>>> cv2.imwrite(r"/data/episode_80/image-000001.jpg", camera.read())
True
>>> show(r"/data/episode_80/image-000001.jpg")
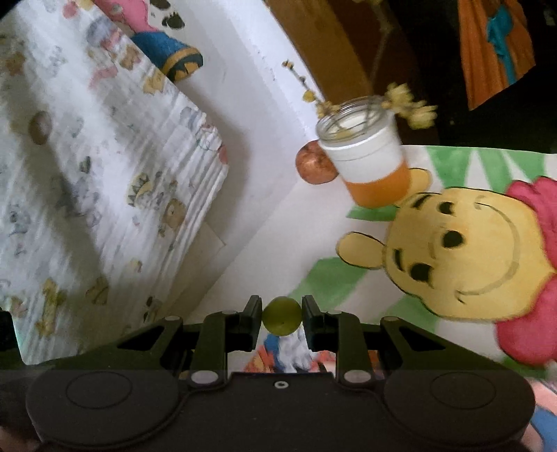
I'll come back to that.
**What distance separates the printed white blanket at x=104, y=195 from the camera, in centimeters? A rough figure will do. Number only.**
23

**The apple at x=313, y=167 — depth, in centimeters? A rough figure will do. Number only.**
35

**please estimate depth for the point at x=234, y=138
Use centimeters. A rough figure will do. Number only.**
33

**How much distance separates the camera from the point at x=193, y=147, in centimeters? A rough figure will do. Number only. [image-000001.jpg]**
27

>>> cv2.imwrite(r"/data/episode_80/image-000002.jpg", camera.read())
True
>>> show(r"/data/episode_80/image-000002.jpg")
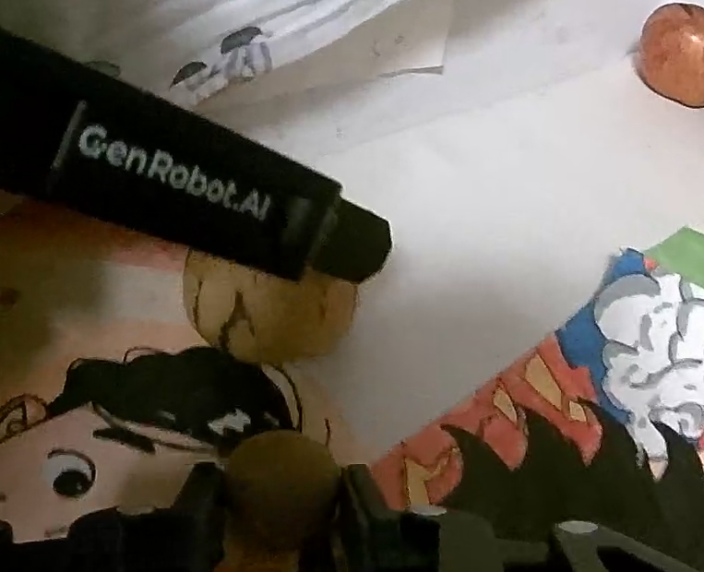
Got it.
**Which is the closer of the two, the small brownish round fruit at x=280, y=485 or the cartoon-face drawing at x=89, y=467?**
small brownish round fruit

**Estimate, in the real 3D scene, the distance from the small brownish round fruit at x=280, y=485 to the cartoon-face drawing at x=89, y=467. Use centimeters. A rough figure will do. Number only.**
8

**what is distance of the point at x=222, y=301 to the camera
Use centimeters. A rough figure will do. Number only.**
18

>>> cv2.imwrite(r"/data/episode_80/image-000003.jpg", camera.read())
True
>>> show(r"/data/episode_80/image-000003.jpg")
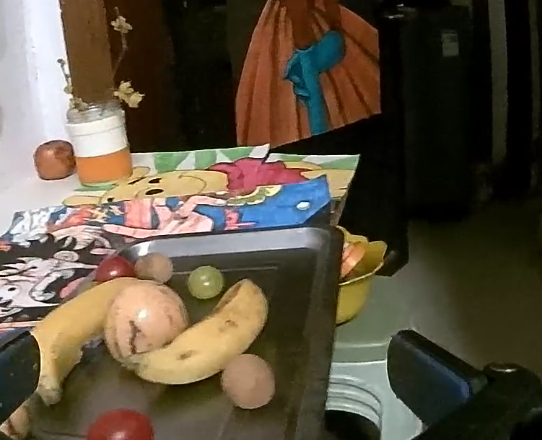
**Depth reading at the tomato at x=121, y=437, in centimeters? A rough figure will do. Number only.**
23

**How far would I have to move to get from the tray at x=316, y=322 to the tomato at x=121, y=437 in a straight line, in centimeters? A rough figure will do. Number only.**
14

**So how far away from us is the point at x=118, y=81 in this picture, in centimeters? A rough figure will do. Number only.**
81

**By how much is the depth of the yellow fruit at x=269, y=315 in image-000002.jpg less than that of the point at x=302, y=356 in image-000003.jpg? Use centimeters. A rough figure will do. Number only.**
12

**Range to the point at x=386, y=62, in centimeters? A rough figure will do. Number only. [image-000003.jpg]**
154

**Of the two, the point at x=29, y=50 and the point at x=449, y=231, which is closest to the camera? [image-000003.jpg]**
point at x=29, y=50

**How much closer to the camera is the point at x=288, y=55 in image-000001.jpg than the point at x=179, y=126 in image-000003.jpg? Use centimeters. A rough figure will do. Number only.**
74

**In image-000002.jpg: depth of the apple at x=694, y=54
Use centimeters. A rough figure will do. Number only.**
35

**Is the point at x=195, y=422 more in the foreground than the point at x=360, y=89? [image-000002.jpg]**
yes

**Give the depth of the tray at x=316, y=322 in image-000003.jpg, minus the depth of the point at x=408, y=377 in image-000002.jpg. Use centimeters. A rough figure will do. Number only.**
12

